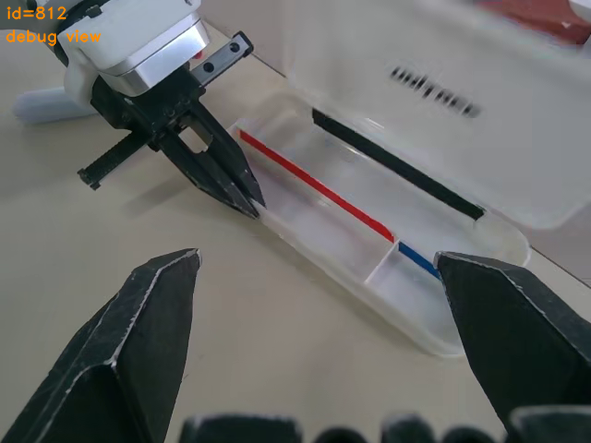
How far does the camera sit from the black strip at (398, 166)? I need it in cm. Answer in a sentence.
The z-distance from the camera to the black strip at (398, 166) is 25 centimeters.
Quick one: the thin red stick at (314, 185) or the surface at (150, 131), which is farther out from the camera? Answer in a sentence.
When the surface at (150, 131) and the thin red stick at (314, 185) are compared by camera distance, the farther is the thin red stick at (314, 185).
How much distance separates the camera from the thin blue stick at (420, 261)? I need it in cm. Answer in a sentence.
The distance between the lens and the thin blue stick at (420, 261) is 22 centimeters.
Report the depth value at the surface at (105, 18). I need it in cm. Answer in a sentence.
In this image, the depth of the surface at (105, 18) is roughly 14 centimeters.
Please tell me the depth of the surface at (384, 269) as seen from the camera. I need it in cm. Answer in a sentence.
The surface at (384, 269) lies at roughly 22 centimeters from the camera.
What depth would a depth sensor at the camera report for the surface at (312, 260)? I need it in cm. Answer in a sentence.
The photo places the surface at (312, 260) at a depth of 22 centimeters.
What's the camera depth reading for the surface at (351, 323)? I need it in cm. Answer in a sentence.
In camera coordinates, the surface at (351, 323) has a depth of 20 centimeters.
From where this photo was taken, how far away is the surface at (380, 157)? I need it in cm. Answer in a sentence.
Looking through the camera, the surface at (380, 157) is about 26 centimeters away.
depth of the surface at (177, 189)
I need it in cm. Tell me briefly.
The surface at (177, 189) is at a depth of 24 centimeters.
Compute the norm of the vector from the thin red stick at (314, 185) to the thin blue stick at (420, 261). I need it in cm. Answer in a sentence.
From the thin red stick at (314, 185) to the thin blue stick at (420, 261) it is 9 centimeters.
